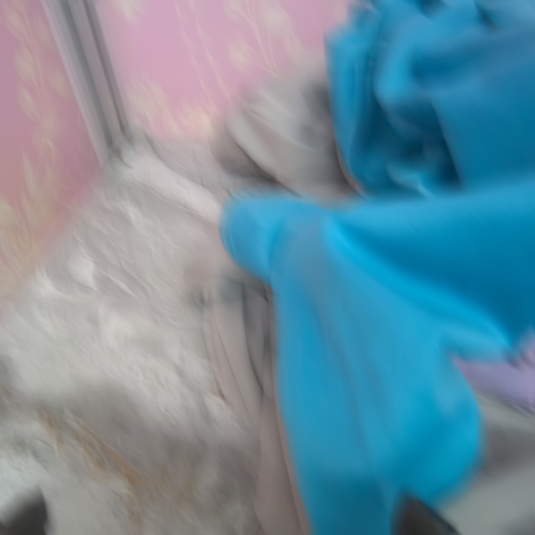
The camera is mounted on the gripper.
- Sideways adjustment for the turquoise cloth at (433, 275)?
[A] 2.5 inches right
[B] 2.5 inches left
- A
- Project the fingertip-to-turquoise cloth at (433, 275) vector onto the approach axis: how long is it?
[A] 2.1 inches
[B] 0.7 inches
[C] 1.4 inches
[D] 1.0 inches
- C
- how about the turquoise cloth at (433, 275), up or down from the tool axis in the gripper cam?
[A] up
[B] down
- A
